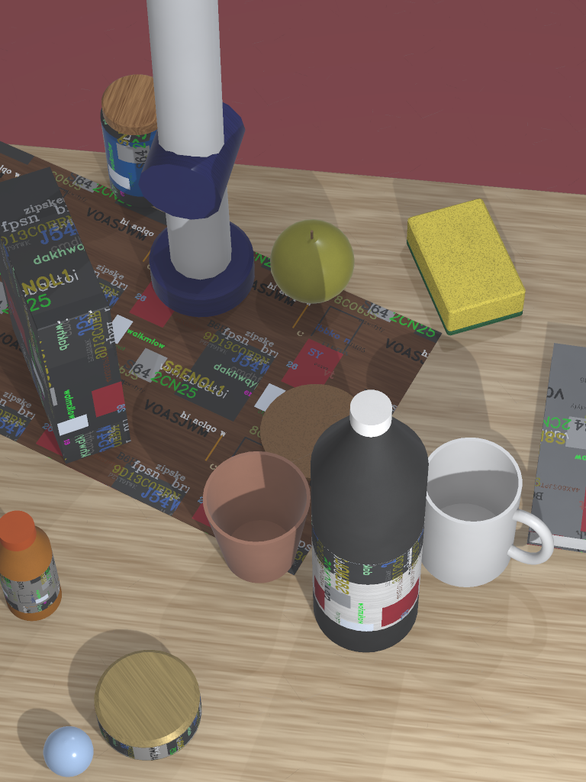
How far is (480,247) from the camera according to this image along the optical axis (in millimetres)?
1898

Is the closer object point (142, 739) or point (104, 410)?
point (142, 739)

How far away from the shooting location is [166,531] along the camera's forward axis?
1.789 meters

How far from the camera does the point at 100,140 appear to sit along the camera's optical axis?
2.835 meters

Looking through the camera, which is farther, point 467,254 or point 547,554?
point 467,254

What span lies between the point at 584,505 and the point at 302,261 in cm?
33.2

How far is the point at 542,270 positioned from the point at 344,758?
0.516 meters

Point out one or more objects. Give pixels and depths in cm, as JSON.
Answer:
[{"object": "bottle", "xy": [368, 525], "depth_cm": 154.2}, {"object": "box", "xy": [60, 317], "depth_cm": 165.6}]

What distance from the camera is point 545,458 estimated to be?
5.886 ft

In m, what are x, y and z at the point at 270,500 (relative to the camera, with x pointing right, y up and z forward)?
(-0.019, -0.093, 1.765)

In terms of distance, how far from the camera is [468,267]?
1.886 m

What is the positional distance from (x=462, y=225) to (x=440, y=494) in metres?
0.280

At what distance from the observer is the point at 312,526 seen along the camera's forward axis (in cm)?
161.7

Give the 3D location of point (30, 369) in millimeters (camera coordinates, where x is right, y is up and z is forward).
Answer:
(-233, 19, 1854)

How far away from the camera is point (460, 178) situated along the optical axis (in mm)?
2790

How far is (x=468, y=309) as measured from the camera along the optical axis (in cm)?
186.5

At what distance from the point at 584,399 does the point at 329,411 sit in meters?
0.224
